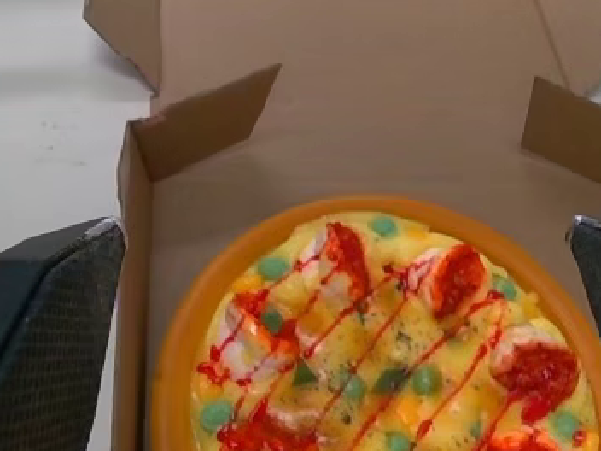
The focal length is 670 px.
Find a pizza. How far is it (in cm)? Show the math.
Pixel: (395, 421)
Endpoints: (193, 397), (591, 397)
Span in pixels = 591 - 193 = 398 px
True span ≈ 13.6 cm
Depth = focal length × true span / span in pixels = 670 × 13.6 / 398 = 22.9 cm
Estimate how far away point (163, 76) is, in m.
0.307
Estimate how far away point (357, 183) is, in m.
0.292
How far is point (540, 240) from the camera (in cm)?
28.9
